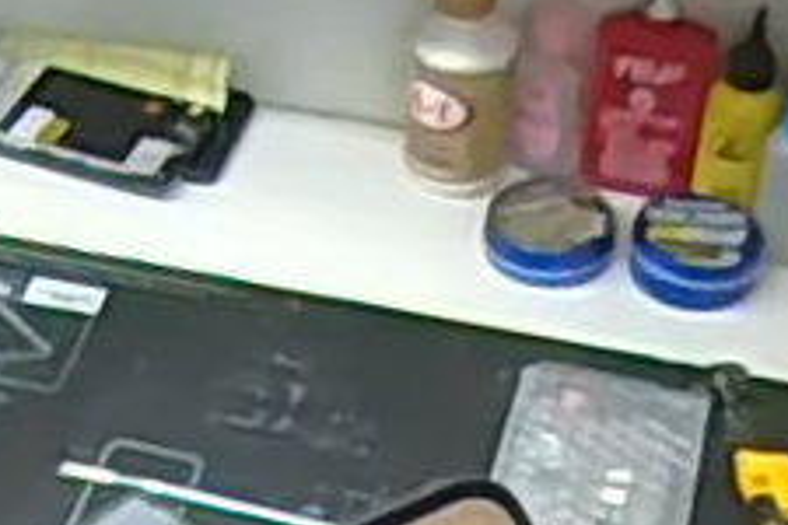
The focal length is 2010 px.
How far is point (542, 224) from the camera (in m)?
0.997
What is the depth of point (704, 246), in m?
0.960
